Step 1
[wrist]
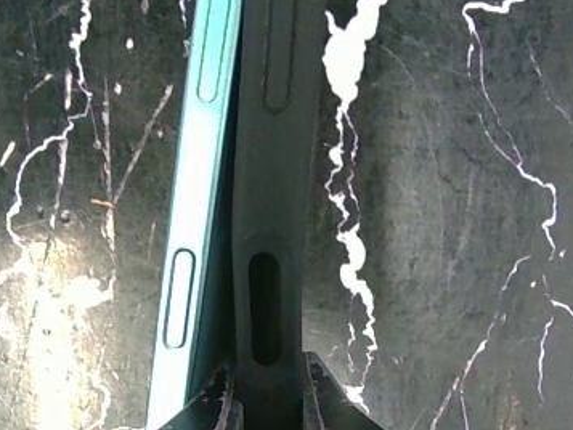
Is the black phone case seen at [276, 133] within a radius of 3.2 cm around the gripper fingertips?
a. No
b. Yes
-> a
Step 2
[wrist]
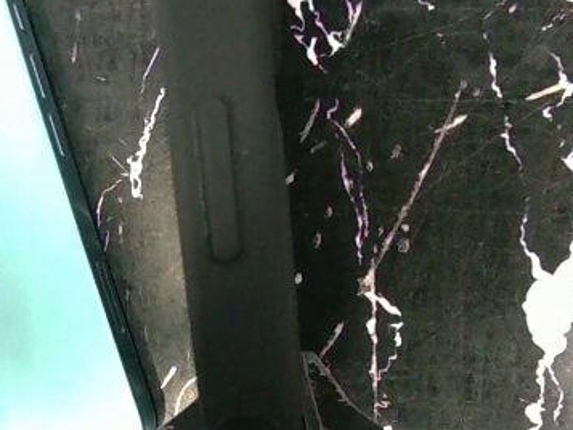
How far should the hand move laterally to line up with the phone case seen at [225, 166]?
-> 0.4 cm to the left
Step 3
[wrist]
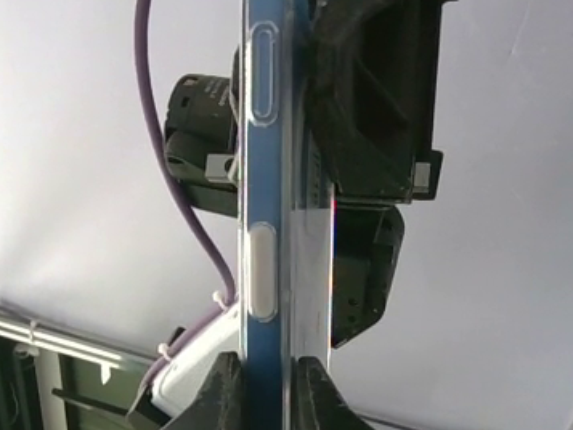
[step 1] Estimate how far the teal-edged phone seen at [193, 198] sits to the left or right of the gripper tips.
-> 1.2 cm to the left
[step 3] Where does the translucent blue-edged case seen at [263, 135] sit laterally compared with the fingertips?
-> 0.1 cm to the left
